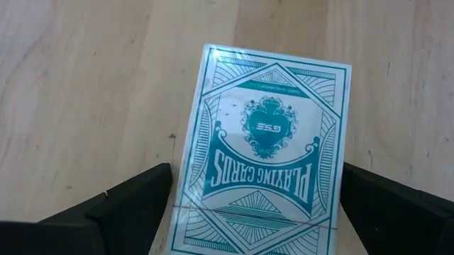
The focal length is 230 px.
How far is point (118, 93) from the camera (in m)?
0.12
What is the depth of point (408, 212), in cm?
6.6
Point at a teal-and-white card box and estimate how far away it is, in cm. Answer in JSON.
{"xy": [256, 204], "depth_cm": 8.9}
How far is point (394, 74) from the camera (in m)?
0.12
